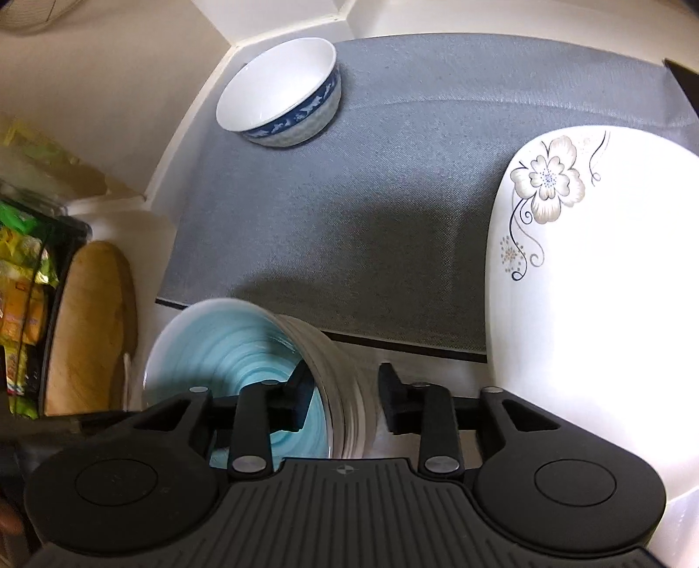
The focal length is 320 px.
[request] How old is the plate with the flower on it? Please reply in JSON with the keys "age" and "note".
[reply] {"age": null, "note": "The photo can't show how old the plate is."}
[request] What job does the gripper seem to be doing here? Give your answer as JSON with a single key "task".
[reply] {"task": "picking up or handling the bowl with the teal inside, which is between or near its fingers"}
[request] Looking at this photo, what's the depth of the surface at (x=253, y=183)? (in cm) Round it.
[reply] Measured from the camera, the surface at (x=253, y=183) is 28 cm away.
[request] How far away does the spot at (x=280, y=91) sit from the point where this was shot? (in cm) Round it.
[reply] The range from the camera to the spot at (x=280, y=91) is 27 cm.
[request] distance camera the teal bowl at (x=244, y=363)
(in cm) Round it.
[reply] The camera is separated from the teal bowl at (x=244, y=363) by 18 cm.
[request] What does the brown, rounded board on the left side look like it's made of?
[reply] It looks like it's made of wood.
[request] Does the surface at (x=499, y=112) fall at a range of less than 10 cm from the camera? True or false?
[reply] false
